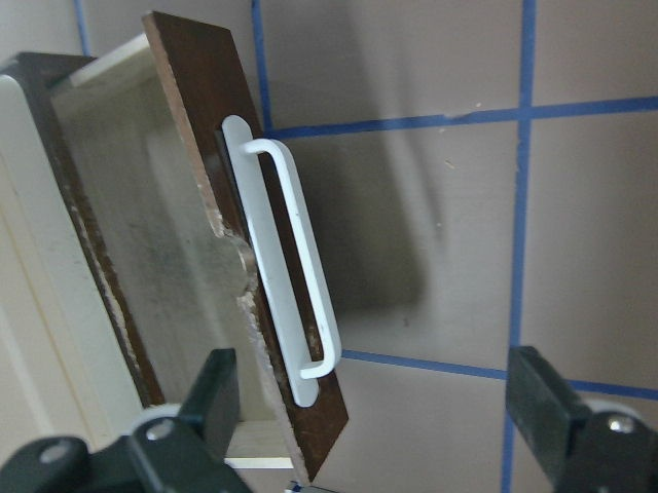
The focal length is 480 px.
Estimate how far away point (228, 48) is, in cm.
33.3
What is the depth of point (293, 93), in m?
0.452
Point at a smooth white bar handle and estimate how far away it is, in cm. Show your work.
Location: (302, 370)
Edges: (256, 139), (319, 376)
Apparent span = sqrt((319 - 256)^2 + (376 - 139)^2) = 245 px
Physical span ≈ 15.8 cm
Depth = focal length * physical span / apparent span = 480 * 15.8 / 245 = 31.0 cm
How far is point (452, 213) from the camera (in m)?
0.421
